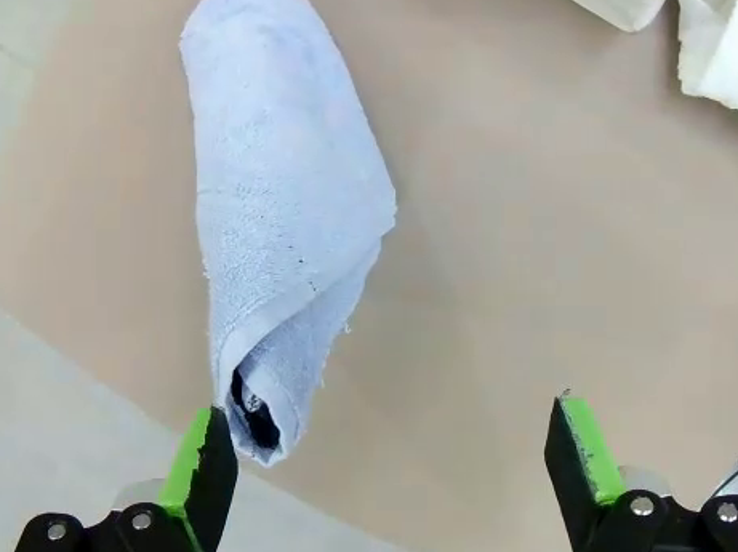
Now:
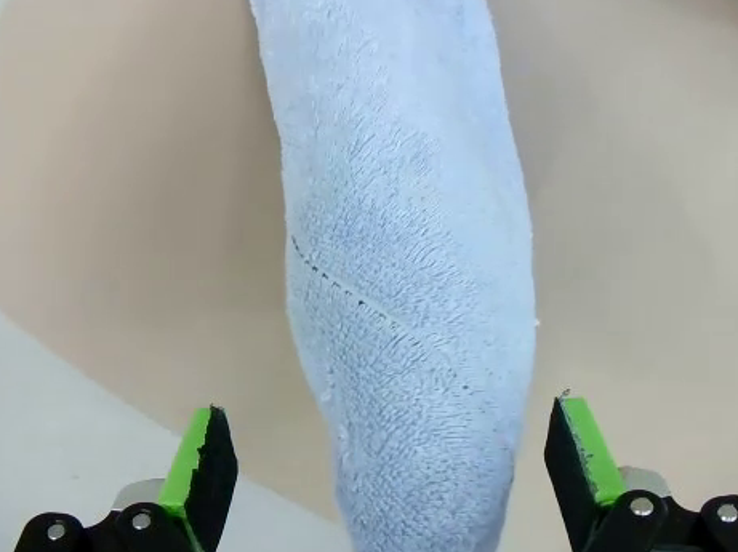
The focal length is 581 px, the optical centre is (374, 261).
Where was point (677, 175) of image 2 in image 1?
[530, 148]
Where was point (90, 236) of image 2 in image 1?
[93, 265]
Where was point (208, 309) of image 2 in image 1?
[183, 313]
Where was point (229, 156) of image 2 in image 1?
[185, 190]
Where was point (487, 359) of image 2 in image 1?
[292, 220]
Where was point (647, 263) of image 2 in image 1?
[525, 227]
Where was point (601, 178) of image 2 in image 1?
[463, 162]
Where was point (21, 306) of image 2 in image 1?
[44, 331]
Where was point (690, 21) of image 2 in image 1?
[509, 27]
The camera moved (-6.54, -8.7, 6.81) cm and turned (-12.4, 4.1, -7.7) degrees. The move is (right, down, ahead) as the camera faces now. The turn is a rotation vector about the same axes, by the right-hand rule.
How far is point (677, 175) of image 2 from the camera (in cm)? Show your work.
Same point in image 1: (530, 148)
Lens distortion: too large to triangulate
Estimated depth ≈ 25.9 cm
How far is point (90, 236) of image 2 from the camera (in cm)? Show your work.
Same point in image 1: (93, 265)
Lens distortion: too large to triangulate
Estimated depth ≈ 26.6 cm
